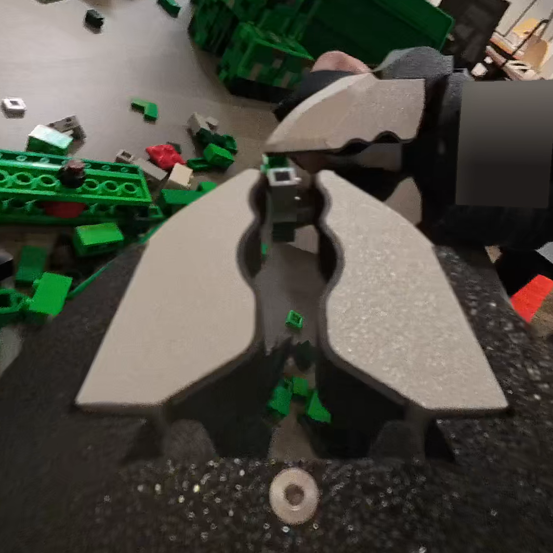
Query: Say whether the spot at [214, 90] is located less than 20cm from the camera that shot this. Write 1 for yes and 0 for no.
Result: 0
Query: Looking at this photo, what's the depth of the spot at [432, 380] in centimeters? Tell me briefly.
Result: The spot at [432, 380] sits about 7.0cm away.
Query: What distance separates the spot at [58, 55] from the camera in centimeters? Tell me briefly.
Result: I'd estimate 24.3cm.
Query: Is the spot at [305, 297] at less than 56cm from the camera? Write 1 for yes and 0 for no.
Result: 1
